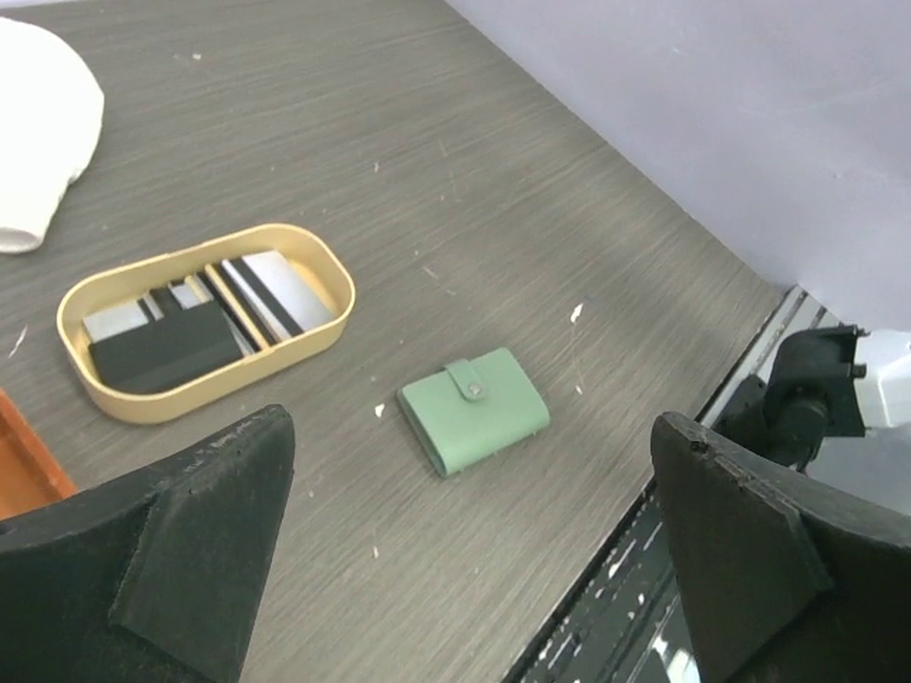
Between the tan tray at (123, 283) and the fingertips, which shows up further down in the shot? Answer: The fingertips are further down in the shot.
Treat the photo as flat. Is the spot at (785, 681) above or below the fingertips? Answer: The spot at (785, 681) appears below the fingertips in the photo.
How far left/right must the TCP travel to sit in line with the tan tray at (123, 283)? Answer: 23.8 cm to the left or so.
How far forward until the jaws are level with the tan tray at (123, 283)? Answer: Roughly 21.3 cm.
